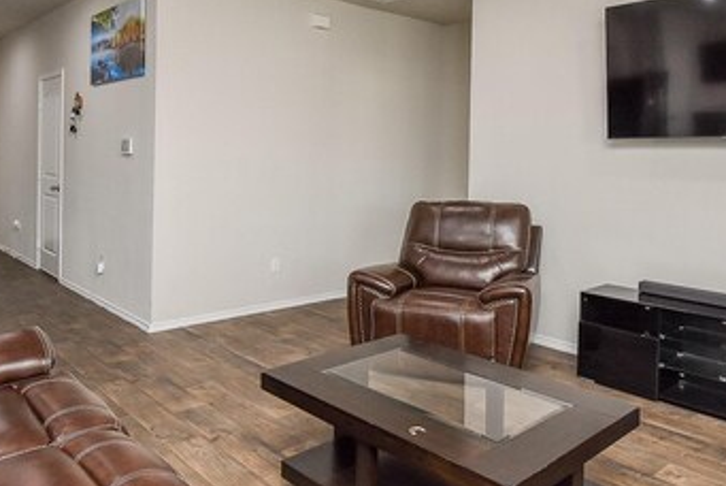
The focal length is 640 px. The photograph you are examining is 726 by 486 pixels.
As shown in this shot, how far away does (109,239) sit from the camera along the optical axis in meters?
5.26

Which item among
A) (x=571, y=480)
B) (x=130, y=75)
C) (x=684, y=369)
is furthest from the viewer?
(x=130, y=75)

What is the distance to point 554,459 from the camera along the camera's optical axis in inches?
67.9

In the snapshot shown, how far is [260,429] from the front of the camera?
3.05 metres

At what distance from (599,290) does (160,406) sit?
239 centimetres

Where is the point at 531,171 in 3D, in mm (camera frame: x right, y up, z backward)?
(1177, 497, -4296)

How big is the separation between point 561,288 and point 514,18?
75.3 inches

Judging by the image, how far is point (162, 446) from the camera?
9.57 ft

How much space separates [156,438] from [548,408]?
5.80ft

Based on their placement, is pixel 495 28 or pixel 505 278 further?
pixel 495 28

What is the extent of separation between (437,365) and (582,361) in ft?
4.62

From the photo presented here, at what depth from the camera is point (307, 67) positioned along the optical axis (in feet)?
17.1

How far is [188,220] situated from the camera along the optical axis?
15.7ft

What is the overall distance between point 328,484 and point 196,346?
7.30 feet

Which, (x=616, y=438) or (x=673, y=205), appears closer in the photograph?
(x=616, y=438)

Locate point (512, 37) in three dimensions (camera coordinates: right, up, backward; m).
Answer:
(1.06, 1.46, -4.32)

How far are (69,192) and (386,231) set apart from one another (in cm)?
282

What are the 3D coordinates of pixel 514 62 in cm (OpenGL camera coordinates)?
(108, 128, -432)

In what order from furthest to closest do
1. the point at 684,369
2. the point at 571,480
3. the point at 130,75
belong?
the point at 130,75 → the point at 684,369 → the point at 571,480

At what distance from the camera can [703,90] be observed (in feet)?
10.3

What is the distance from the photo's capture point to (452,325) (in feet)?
11.2

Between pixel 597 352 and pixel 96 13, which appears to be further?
pixel 96 13

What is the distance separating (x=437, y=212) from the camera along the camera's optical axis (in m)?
4.24
